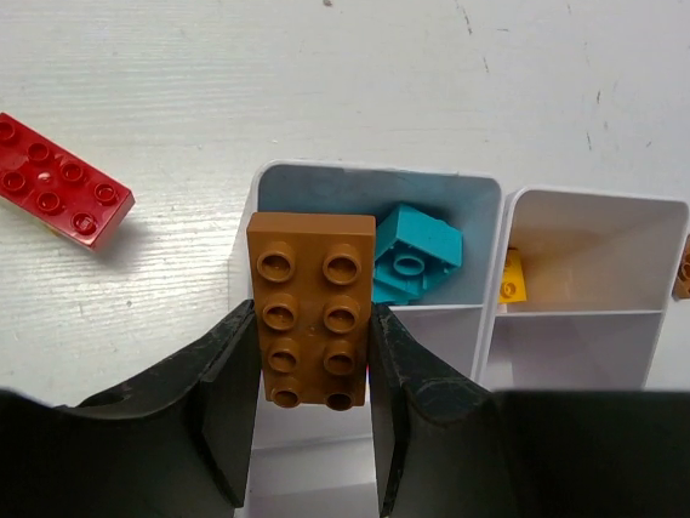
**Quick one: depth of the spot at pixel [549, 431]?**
1.3 inches.

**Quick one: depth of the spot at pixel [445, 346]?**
8.7 inches.

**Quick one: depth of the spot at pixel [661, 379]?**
14.3 inches.

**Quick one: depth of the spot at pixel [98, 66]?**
10.8 inches.

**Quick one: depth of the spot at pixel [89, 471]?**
1.9 inches.

